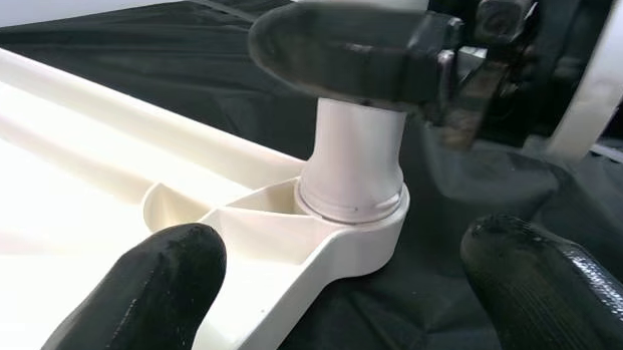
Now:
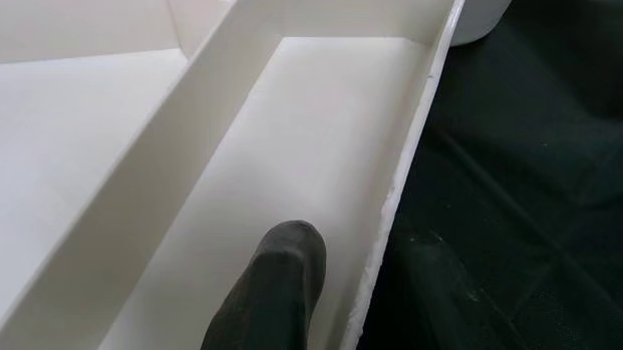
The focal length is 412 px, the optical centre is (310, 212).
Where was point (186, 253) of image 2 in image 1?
out of view
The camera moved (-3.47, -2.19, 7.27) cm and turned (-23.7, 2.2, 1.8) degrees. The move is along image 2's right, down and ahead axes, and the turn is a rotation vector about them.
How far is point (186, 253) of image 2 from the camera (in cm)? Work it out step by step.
Same point in image 1: out of view, so can't triangulate
Depth ≈ 13.3 cm
